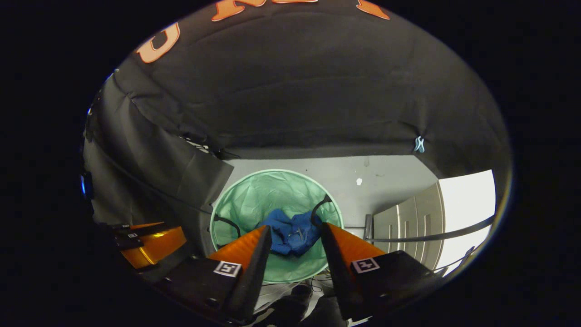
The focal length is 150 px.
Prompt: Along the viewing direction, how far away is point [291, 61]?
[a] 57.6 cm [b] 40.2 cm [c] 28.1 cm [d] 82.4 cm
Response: b

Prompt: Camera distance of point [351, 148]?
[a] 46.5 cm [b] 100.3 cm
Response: b

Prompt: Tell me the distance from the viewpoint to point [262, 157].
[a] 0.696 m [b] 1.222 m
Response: b

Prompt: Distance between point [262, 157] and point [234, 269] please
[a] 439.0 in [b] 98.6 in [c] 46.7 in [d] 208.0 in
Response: c

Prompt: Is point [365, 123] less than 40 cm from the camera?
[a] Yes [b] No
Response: b

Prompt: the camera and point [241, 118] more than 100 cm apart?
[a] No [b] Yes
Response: a

